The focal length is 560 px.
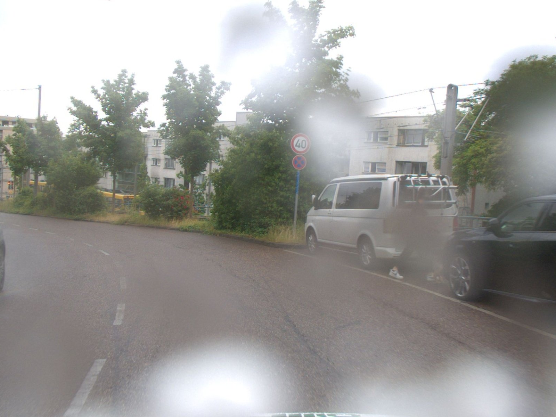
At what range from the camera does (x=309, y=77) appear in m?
17.8

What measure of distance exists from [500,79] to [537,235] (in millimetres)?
29340

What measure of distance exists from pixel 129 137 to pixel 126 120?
2113 mm

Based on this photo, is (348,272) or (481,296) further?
(348,272)

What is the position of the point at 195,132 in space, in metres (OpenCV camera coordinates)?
(-3.59, -3.15, 24.52)

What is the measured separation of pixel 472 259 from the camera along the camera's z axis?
8524 mm

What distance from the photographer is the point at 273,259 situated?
47.1 ft

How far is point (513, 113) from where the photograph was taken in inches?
1297

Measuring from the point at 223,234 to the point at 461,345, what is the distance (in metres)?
15.8

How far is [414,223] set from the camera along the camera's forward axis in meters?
10.4

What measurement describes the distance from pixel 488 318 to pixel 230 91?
19521 mm

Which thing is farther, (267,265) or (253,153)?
(253,153)

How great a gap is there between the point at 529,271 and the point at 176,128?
794 inches

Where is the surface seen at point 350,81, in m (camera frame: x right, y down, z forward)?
(2.31, -3.86, 17.79)

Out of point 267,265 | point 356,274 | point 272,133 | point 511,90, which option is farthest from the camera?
point 511,90

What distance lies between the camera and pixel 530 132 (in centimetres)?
3098

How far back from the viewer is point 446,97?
22.7 m

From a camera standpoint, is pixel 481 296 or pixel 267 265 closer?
pixel 481 296

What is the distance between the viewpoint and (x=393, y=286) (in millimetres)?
9726

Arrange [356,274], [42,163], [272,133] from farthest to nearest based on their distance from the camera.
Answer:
[42,163], [272,133], [356,274]

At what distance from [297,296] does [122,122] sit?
25103 millimetres

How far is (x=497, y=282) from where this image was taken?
8.12 meters

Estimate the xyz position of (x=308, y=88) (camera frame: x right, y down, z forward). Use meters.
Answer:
(1.04, -3.90, 19.10)
